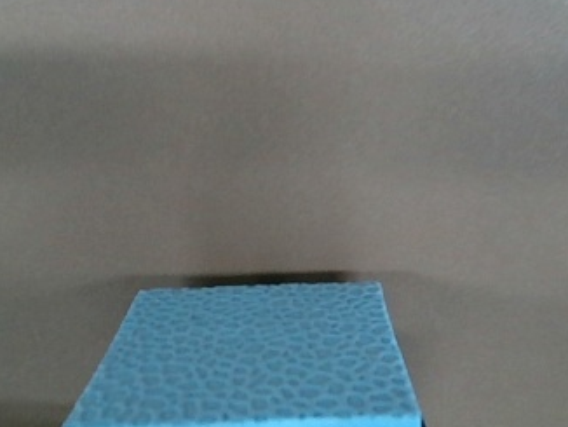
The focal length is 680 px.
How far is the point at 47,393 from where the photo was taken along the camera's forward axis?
0.195 meters

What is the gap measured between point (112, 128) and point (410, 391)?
0.102 metres

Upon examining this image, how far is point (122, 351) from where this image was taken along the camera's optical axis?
13.4cm

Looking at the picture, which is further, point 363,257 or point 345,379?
point 363,257

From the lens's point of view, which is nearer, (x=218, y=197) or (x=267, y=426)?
(x=267, y=426)

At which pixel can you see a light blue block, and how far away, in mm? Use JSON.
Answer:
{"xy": [246, 422], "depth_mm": 108}

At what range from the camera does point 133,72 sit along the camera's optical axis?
16.9 cm

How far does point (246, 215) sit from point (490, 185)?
64mm

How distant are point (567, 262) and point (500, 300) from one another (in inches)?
0.81

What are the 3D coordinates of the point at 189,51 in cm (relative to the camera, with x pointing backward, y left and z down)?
(-16.7, 2.4, -4.1)

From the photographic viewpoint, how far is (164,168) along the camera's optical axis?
176 millimetres

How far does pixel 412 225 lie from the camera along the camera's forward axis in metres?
0.179

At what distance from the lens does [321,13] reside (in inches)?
6.45

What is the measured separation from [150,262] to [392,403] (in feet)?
0.298

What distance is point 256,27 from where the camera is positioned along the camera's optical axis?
0.541 ft

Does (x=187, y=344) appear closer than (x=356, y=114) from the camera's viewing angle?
Yes

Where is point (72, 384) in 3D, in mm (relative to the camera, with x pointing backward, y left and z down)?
(-194, 59, 48)

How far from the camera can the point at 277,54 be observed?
0.167 m
